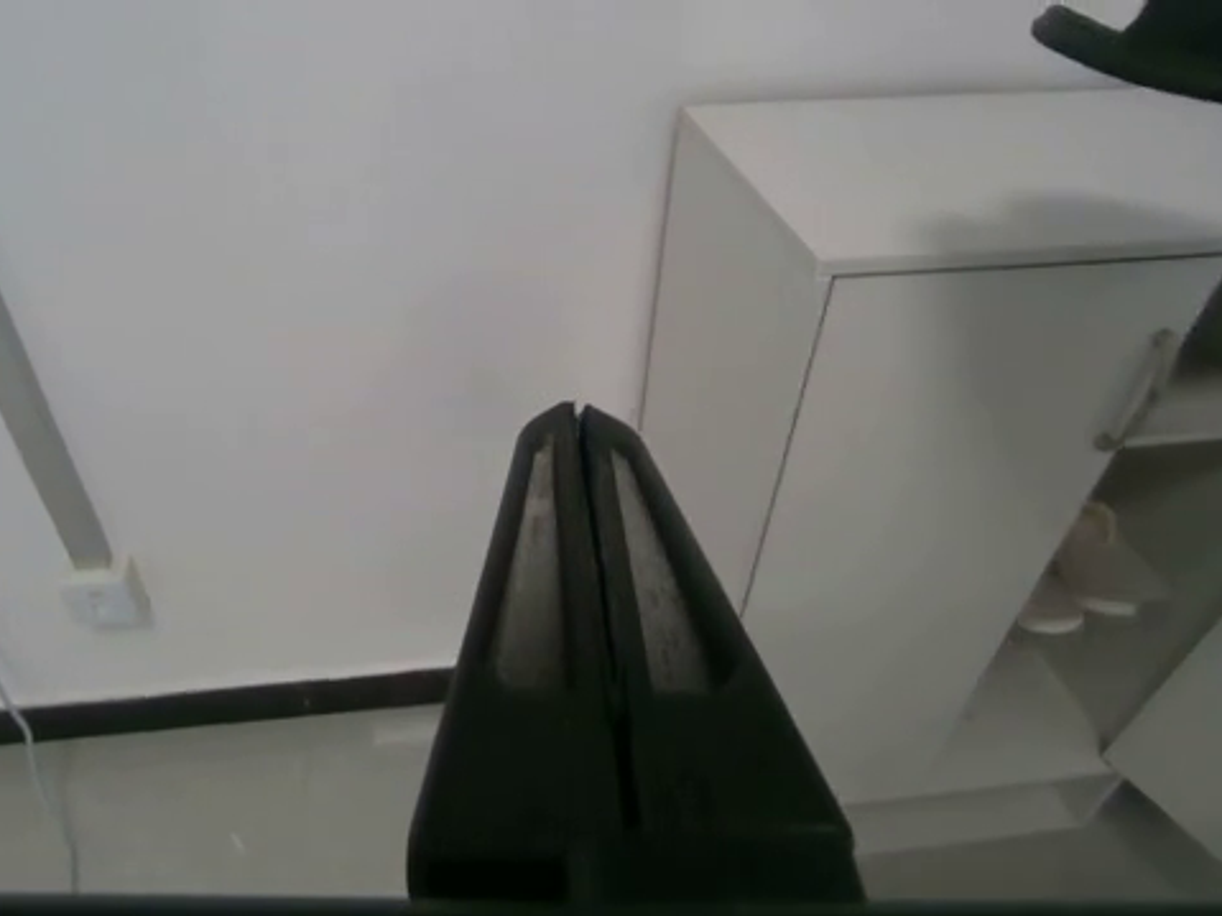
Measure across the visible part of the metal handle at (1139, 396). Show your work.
Actual size ≈ 9.4 cm
Edges: (1109, 449), (1175, 334)
Size in the image = √((1175 − 1109)² + (449 − 334)²) = 133 px
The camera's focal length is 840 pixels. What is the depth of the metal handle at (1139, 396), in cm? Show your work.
Distance = focal length × actual size / size in the image = 840 × 9.4 / 133 = 59.4 cm
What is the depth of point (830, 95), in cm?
74.6
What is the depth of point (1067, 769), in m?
1.016
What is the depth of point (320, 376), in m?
0.863
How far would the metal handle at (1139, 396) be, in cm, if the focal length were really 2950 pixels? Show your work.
Distance = focal length × actual size / size in the image = 2950 × 9.4 / 133 = 208.5 cm
